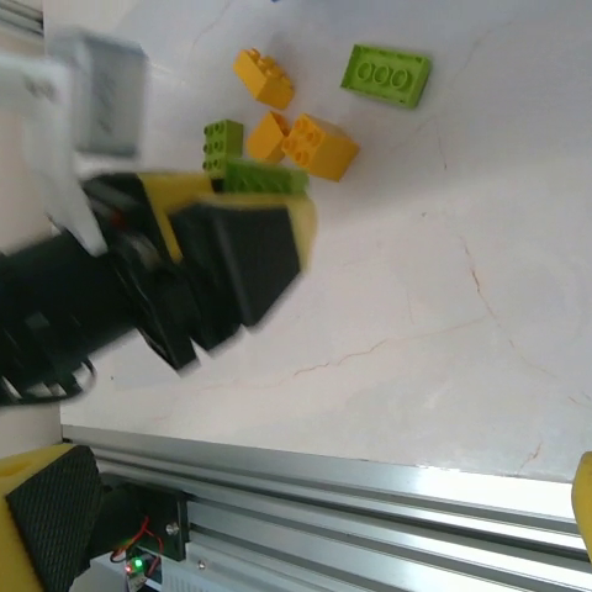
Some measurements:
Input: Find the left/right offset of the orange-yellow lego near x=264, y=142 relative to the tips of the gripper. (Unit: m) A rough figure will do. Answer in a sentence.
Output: Measured left/right from the fingertips, the orange-yellow lego near x=264, y=142 sits 0.06 m to the left.
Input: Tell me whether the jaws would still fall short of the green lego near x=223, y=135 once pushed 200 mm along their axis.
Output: yes
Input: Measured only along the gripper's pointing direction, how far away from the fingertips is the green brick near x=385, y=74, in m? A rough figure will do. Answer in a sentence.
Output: For the fingertips to be even with the green brick near x=385, y=74, the arm must advance 0.30 m.
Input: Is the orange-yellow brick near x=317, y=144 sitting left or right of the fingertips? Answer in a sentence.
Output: In the photo, the orange-yellow brick near x=317, y=144 is found to the left of the gripper.
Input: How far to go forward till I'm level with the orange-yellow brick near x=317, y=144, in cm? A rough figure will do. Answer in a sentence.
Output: To be level with the orange-yellow brick near x=317, y=144, the gripper must still advance 28 cm.
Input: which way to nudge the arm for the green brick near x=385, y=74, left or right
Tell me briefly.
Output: The green brick near x=385, y=74 lies to the gripper's right.
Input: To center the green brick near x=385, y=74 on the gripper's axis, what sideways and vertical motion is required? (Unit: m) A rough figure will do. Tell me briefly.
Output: Go 0.04 m to the right and 0.06 m up.
